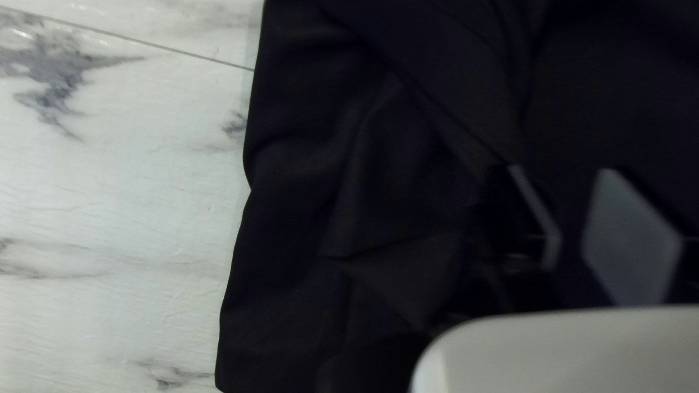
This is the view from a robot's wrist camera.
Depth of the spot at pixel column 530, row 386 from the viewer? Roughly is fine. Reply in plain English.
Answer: Along the camera's viewing axis, the spot at pixel column 530, row 386 is 0.07 meters out.
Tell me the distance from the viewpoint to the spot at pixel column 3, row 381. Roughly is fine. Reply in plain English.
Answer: The camera's distance to the spot at pixel column 3, row 381 comes out to 0.32 meters.
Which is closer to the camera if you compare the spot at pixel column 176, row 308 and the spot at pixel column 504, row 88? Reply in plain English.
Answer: Measured from the camera, the closer of the spot at pixel column 176, row 308 and the spot at pixel column 504, row 88 is the spot at pixel column 504, row 88.
